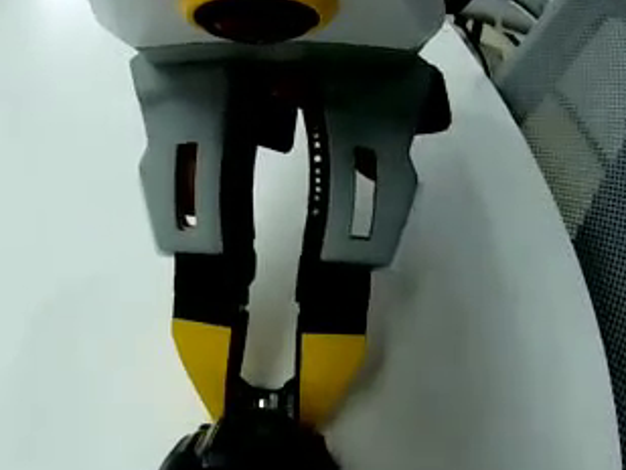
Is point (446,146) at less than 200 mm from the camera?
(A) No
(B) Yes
A

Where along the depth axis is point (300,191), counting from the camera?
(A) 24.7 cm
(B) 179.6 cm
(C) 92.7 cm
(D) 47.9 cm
A

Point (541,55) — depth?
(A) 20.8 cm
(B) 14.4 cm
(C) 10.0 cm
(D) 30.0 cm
D

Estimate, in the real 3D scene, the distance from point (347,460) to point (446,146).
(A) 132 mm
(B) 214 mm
B

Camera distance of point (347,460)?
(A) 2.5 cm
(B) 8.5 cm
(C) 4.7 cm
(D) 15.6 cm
D

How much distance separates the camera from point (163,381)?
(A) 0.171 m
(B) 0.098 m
A

